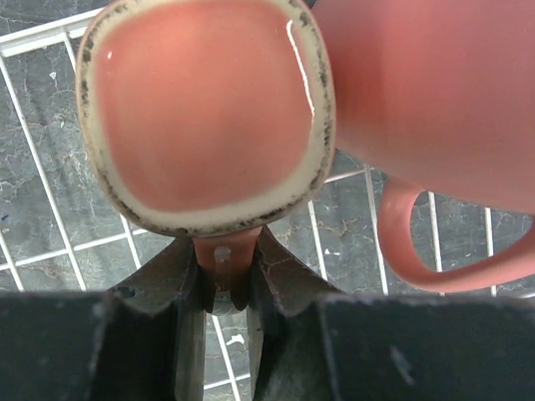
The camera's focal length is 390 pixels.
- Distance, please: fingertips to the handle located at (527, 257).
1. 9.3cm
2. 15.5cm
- 1
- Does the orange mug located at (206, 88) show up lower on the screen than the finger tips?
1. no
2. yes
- 1
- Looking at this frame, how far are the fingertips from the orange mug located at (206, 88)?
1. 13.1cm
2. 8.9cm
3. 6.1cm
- 2
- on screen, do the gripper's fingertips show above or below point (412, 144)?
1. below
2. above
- 1
